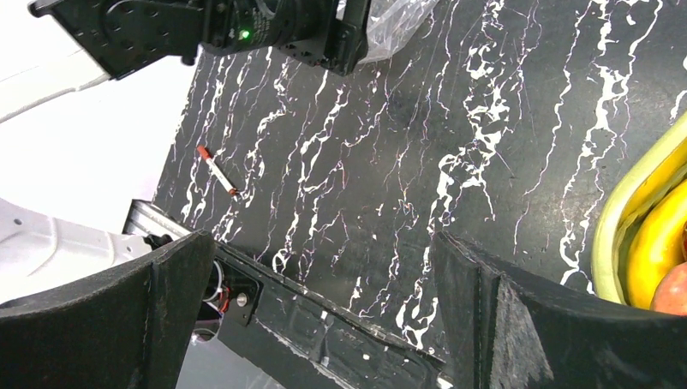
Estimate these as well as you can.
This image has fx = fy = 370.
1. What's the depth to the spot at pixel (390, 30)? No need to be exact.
Around 50 centimeters.
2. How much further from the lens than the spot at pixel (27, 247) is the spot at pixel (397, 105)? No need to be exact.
Around 13 centimeters.
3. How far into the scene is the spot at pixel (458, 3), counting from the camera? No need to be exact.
Around 45 centimeters.
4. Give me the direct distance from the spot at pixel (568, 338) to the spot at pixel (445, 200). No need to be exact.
Around 36 centimeters.
